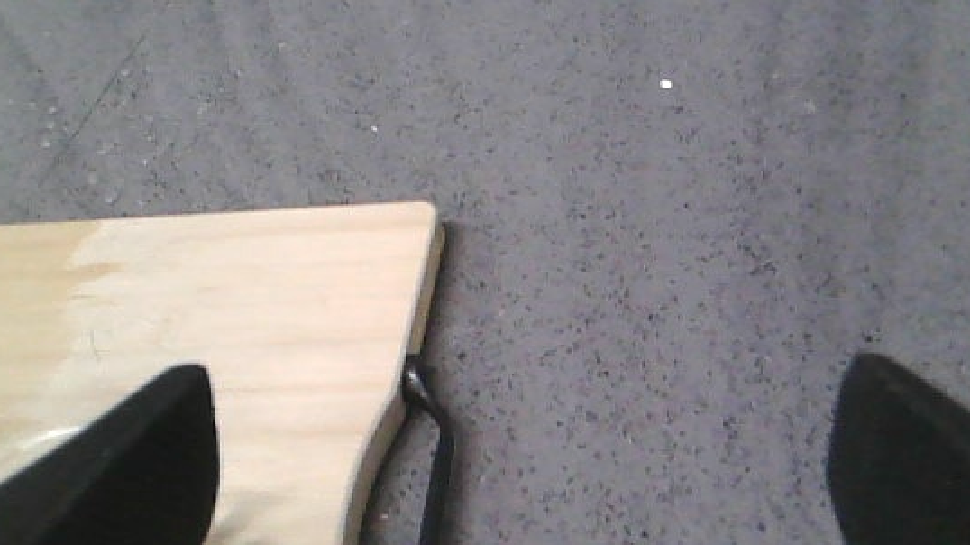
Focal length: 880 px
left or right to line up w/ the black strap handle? Left.
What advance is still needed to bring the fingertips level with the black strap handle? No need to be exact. 16 cm.
